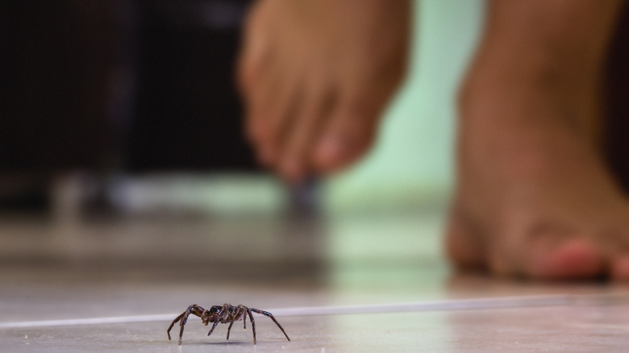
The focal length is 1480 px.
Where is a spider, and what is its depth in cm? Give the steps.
Pixel: (221, 317)
Endpoints: (172, 321), (274, 317)
Size in pixels = sqrt((274 - 172)^2 + (321 - 317)^2) = 102 px
Actual size: about 3.0 cm
Depth = focal length * actual size / size in pixels = 1480 * 3.0 / 102 = 43.5 cm
